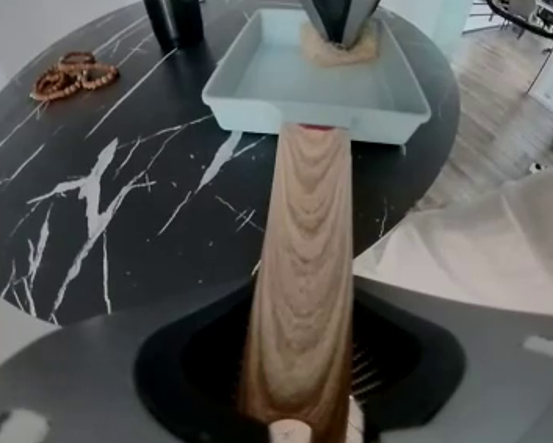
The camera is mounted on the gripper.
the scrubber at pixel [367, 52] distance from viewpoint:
8.1in
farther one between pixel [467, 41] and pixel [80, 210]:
pixel [467, 41]
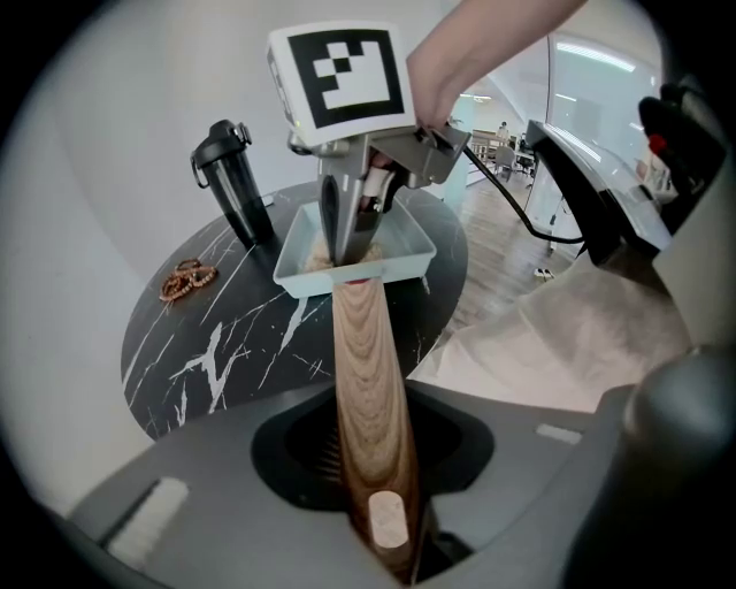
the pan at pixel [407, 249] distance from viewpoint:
8.2in
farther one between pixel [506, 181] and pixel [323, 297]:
pixel [506, 181]
